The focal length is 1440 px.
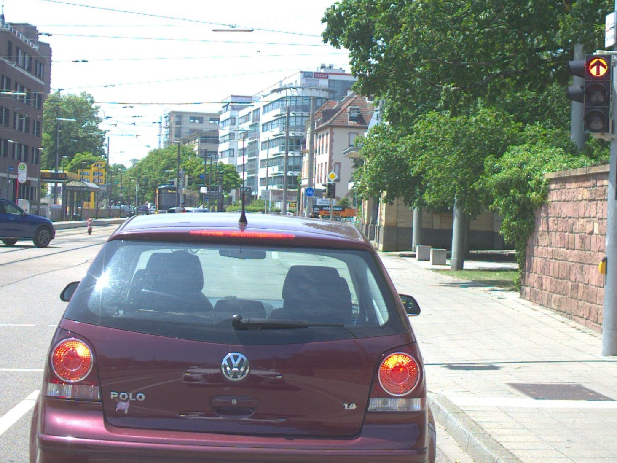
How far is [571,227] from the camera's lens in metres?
21.1

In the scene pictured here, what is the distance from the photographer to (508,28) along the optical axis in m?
26.6

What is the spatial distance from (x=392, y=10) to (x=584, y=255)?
837 centimetres

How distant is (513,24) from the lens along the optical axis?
2791 centimetres

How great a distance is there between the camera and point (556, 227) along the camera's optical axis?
22.1 m

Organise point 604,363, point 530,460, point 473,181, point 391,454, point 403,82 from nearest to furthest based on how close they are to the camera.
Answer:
point 391,454 → point 530,460 → point 604,363 → point 403,82 → point 473,181

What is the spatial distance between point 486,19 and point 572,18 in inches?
64.6

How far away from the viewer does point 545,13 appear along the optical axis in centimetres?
2642

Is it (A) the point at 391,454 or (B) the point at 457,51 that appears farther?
(B) the point at 457,51

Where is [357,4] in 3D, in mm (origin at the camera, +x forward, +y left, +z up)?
(28996, -982, 4532)

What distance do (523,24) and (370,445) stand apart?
23.6 metres

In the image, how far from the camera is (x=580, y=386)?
496 inches

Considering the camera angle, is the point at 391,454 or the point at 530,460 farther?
the point at 530,460

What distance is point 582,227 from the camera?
802 inches

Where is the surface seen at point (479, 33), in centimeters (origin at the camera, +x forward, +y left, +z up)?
(2687, -317, 365)

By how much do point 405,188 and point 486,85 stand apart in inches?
955

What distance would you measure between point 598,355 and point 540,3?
10.4m

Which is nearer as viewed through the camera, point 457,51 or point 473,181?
point 457,51

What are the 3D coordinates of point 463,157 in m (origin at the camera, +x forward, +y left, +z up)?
(39.34, -4.21, 1.99)

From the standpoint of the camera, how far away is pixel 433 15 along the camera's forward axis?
1036 inches

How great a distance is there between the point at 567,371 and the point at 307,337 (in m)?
8.99

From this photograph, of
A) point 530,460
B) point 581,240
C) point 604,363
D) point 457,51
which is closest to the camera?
point 530,460

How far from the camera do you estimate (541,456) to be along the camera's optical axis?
28.3 ft
